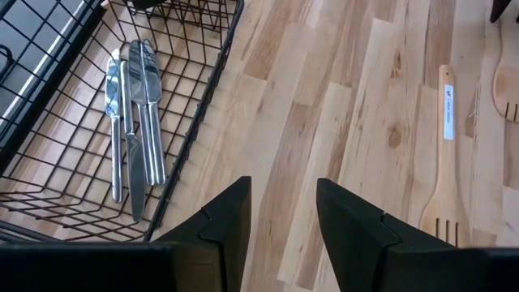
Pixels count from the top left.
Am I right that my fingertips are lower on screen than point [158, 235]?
No.
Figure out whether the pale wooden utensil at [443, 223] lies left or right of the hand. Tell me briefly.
Right, as far as I can tell.
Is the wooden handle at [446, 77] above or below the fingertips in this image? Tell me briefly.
In the image, the wooden handle at [446, 77] is above the fingertips.
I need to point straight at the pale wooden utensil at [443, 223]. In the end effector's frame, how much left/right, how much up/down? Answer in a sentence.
It's 8.7 inches right and 5.8 inches down in the gripper's frame.
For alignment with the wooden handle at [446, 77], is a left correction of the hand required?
No.
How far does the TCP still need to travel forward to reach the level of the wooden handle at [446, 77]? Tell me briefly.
Close to 12.6 inches.
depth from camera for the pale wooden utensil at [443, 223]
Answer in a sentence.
I'd say 13.0 inches.
